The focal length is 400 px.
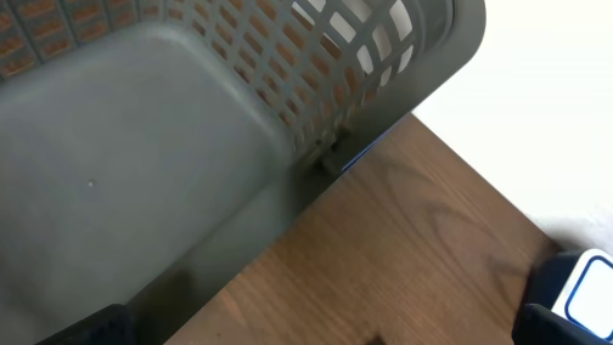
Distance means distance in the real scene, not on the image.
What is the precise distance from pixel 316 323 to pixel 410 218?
0.176m

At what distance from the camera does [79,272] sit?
32.9cm

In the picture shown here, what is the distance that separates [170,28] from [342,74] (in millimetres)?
210

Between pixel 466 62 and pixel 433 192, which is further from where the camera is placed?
pixel 433 192

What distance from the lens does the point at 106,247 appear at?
342 millimetres

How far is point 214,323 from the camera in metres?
0.377

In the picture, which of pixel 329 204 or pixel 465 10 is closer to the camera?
pixel 465 10

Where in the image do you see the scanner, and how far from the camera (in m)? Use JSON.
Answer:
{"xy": [588, 292], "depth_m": 0.430}

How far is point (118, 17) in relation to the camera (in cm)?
38.8

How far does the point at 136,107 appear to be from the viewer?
1.274 feet

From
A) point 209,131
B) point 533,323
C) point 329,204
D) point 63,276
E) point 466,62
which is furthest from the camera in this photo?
point 329,204

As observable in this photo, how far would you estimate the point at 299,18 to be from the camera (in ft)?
1.069

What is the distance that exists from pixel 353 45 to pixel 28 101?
0.284 m

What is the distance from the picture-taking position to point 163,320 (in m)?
0.124

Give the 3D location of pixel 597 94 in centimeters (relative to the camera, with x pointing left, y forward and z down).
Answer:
(-29.1, 38.5, -7.9)

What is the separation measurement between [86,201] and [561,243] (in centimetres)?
59.1

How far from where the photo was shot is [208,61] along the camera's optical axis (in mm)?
428

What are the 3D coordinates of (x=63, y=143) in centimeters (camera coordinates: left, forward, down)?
(21.3, 35.4, -2.5)
